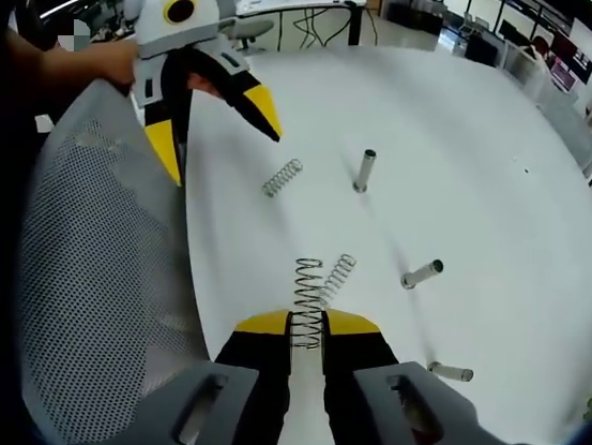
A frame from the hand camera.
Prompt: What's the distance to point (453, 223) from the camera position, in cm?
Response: Looks like 22.7 centimetres.

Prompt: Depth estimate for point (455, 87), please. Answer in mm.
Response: Its depth is about 387 millimetres.

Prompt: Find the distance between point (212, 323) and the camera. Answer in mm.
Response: I'd say 190 millimetres.

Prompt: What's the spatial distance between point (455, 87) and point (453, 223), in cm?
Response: Close to 42.7 centimetres.

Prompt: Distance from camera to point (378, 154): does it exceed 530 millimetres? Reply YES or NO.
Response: NO

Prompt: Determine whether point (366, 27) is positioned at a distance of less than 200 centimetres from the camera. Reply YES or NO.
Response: NO

